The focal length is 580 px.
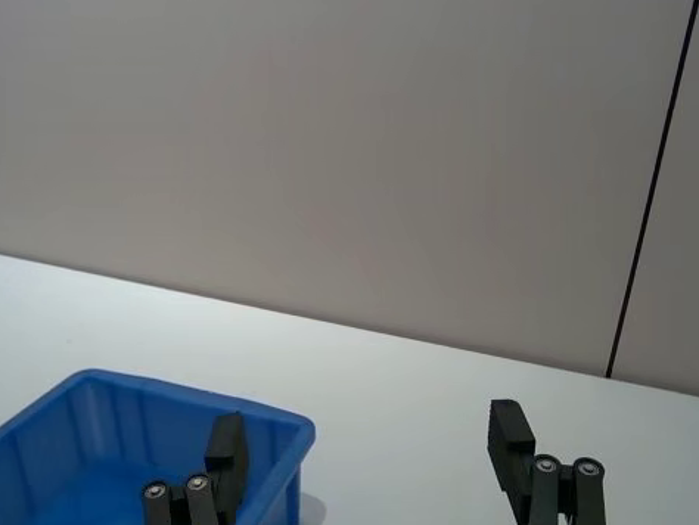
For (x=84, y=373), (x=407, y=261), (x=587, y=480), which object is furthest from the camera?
(x=407, y=261)

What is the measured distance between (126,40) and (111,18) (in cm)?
2.6

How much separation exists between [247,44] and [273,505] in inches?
17.22

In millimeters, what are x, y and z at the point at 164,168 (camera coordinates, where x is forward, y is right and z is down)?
(653, -207, -105)

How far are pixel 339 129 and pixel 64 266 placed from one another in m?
0.445

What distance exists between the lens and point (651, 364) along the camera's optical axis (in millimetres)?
530

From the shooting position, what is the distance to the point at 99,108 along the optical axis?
2.157 ft

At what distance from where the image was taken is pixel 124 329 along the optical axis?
60.1 centimetres

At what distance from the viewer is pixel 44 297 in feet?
2.168

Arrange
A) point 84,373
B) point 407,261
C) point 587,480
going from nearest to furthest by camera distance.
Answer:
point 587,480 → point 84,373 → point 407,261

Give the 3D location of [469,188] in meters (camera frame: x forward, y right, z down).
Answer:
(0.538, 0.111, -0.069)

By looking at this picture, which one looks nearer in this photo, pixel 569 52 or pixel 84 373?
pixel 84 373

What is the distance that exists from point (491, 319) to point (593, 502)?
452 millimetres

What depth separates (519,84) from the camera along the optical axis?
0.492 meters

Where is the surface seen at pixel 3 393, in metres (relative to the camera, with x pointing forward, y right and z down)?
(0.491, -0.296, 0.112)

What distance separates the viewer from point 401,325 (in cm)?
61.5

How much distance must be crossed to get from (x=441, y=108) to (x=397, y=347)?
0.773 ft

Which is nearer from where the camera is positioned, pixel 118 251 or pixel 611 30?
pixel 611 30

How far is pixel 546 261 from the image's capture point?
1.754 ft

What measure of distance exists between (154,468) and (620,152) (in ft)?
1.439

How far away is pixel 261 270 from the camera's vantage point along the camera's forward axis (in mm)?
655

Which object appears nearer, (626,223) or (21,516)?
(21,516)

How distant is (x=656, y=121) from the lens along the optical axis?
1.518 ft
